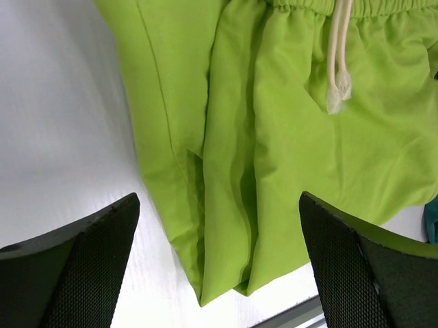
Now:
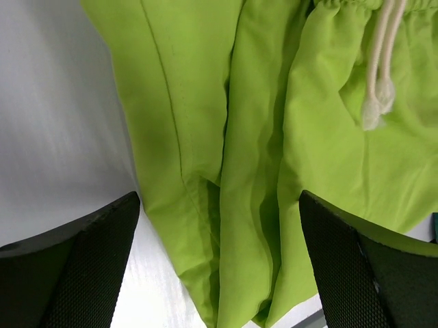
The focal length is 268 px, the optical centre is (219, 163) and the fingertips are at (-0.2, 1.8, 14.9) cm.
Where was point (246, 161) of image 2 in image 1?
[224, 136]
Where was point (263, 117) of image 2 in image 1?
[237, 99]
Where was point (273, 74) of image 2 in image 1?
[244, 64]
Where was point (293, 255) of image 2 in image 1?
[267, 223]
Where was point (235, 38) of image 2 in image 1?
[213, 37]
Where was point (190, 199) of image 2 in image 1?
[179, 170]
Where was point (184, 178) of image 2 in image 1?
[174, 150]
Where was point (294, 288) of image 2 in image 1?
[271, 255]
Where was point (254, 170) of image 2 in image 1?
[232, 145]
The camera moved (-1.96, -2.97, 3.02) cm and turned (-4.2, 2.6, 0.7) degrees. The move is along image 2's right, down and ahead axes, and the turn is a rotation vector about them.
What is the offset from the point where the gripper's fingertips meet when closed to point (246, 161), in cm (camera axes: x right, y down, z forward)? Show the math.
Match in image 1: (224, 136)
Lens distortion: small
Corrected for the turn = (224, 136) rotated by (4.2, -2.6, -0.7) degrees = (211, 116)
Shift in y = 116 - 161 = -45 px
Pixels from centre = 116 - 163 = -47 px
Depth = (focal length * move down - pixels from centre * move ahead) / shift = (268 * (-2.97) - (-47) * 3.02) / (-45) = (-795.96 - (-141.94)) / (-45) = -654.02 / (-45) = 14.5 cm
Right of the camera = (x - centre x) * depth / focal length = (246 - 219) * 14.5 / 268 = 1.5 cm
Down from the camera = (y - centre y) * depth / focal length = (161 - 163) * 14.5 / 268 = -0.1 cm
From the fingertips = (right, down, depth) - fingertips = (1.5, -0.1, 14.5) - (-0.2, 1.8, 14.9) = (1.7, -1.9, -0.4) cm
If I closed now, would that point be between the fingertips? maybe
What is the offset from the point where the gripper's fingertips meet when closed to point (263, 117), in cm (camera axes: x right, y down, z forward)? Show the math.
Match in image 1: (237, 99)
Lens distortion: small
Corrected for the turn = (237, 99) rotated by (4.2, -2.6, -0.7) degrees = (224, 78)
Shift in x = 224 - 263 = -39 px
Pixels from centre = 224 - 219 = 5 px
Depth = (focal length * move right - pixels from centre * move ahead) / shift = (268 * (-1.96) - 5 * 3.02) / (-39) = (-525.28 - 15.1) / (-39) = -540.38 / (-39) = 13.9 cm
Right of the camera = (x - centre x) * depth / focal length = (263 - 219) * 13.9 / 268 = 2.3 cm
Down from the camera = (y - centre y) * depth / focal length = (117 - 163) * 13.9 / 268 = -2.4 cm
From the fingertips = (right, down, depth) - fingertips = (2.3, -2.4, 13.9) - (-0.2, 1.8, 14.9) = (2.5, -4.2, -1.0) cm
If I closed now, would that point be between the fingertips? no
